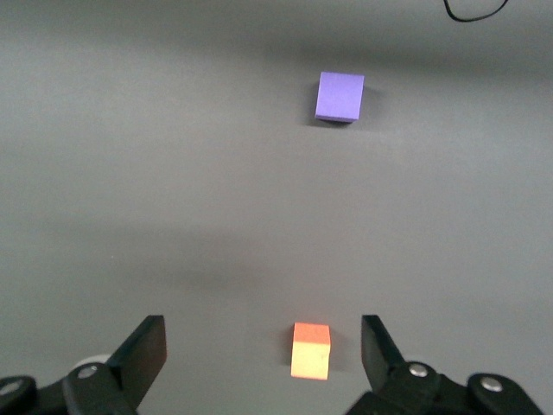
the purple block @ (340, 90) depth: 47 centimeters.
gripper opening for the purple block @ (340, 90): 6 centimeters.
